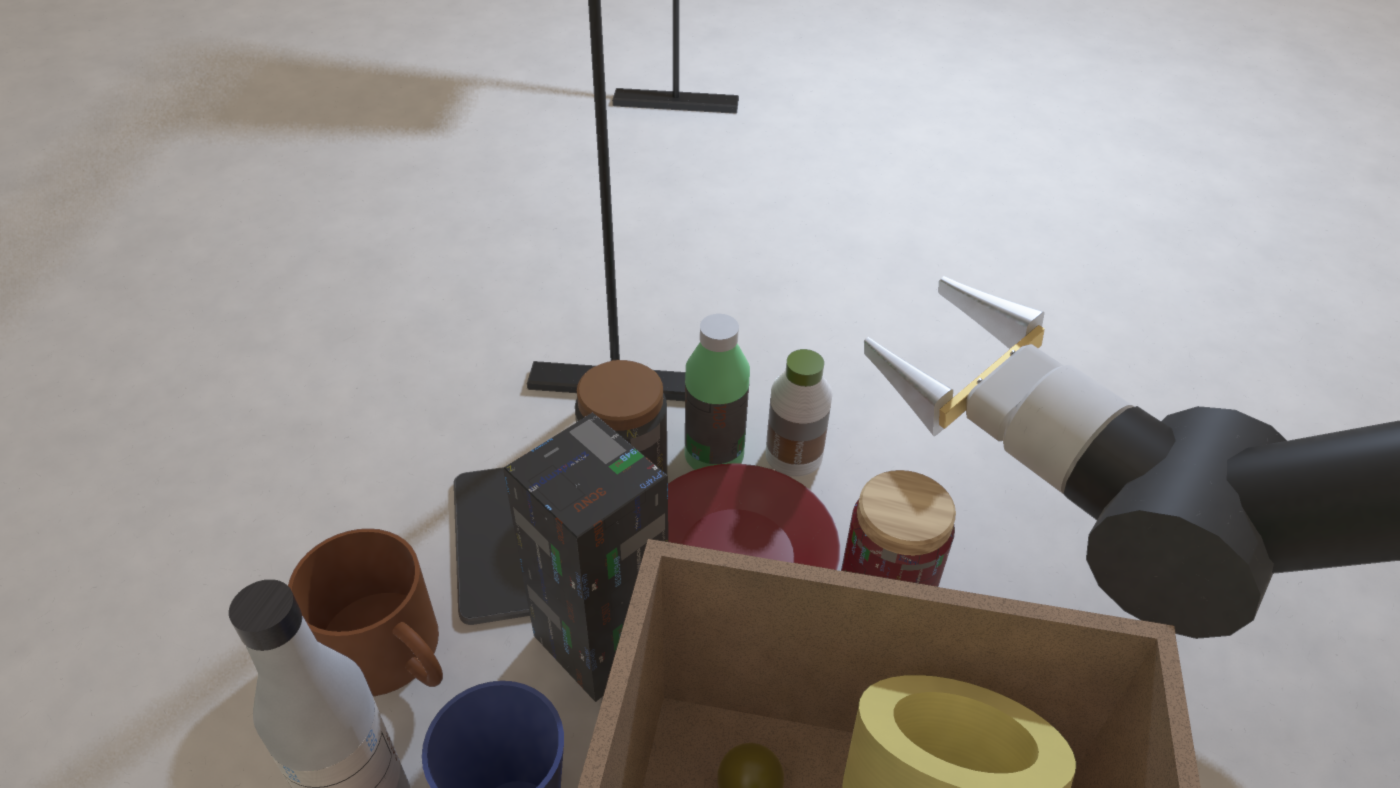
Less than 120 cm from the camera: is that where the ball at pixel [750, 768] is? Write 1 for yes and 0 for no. 1
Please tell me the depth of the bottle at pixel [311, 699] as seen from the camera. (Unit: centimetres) I'd say 52.6 cm.
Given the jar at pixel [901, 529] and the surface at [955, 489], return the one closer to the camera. The jar at pixel [901, 529].
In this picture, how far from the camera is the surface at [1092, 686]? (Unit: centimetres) The surface at [1092, 686] sits about 60.0 cm away.
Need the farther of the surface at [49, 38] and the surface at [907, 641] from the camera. The surface at [49, 38] is farther.
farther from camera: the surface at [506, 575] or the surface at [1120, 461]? Farther: the surface at [506, 575]
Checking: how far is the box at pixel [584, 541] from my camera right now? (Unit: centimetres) It's roughly 58.2 cm from the lens.
